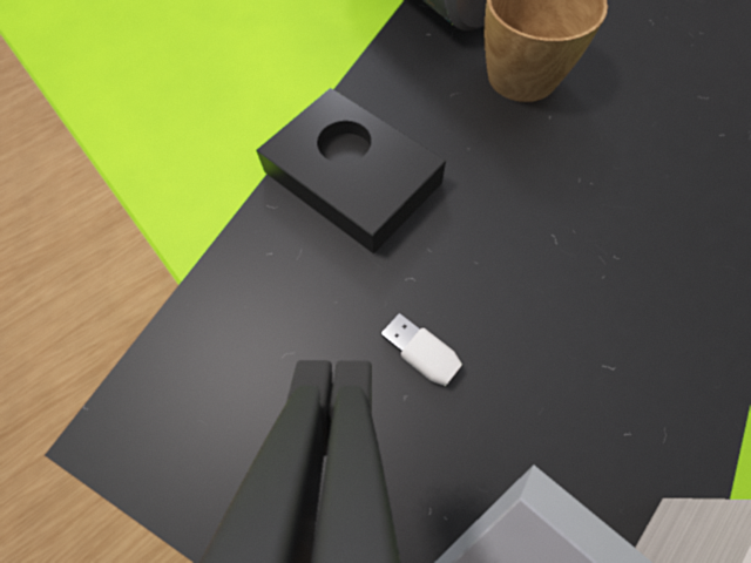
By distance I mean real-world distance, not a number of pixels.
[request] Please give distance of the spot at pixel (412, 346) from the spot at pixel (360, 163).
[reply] Approximately 91 millimeters.
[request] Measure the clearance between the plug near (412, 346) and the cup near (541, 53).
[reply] Approximately 140 millimeters.
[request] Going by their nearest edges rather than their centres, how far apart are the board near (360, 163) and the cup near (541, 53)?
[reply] Approximately 63 millimeters.
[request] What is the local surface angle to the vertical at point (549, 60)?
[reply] Approximately 8 degrees.
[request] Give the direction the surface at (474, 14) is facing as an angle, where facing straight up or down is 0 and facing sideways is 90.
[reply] Approximately 90 degrees.
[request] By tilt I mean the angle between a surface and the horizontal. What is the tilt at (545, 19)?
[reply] Approximately 77 degrees.
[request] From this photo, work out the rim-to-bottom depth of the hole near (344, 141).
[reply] Approximately 9 millimeters.
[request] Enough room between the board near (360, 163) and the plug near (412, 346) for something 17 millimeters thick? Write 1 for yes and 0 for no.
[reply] 1
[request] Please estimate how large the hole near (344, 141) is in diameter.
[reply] Approximately 27 millimeters.
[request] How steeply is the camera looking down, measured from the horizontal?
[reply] Approximately 65 degrees.
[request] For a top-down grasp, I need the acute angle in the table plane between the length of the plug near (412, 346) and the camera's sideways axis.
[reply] Approximately 41 degrees.
